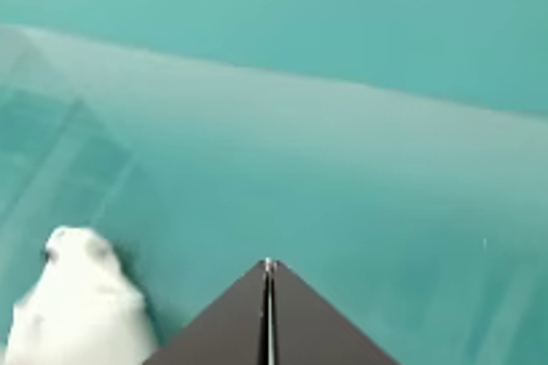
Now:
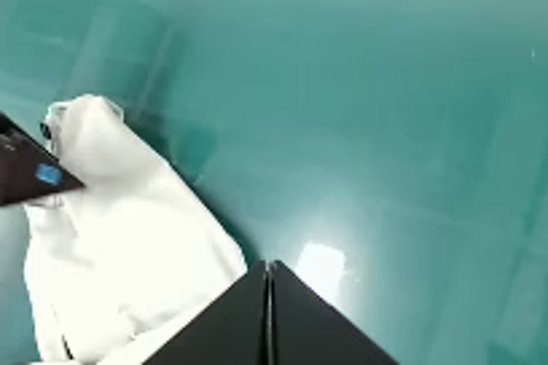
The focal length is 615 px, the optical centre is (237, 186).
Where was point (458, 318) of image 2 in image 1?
out of view
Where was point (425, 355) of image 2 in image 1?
out of view
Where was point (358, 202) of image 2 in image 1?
hidden
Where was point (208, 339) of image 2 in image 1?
on the gripper
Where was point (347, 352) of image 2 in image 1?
on the gripper
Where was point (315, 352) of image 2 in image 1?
on the gripper
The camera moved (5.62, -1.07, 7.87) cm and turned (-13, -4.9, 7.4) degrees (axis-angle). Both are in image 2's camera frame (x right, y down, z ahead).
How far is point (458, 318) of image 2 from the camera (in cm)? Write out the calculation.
In image 1: out of view, so can't triangulate
Estimated depth ≈ 44.8 cm
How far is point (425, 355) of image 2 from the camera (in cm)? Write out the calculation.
In image 1: out of view, so can't triangulate
Estimated depth ≈ 45.2 cm
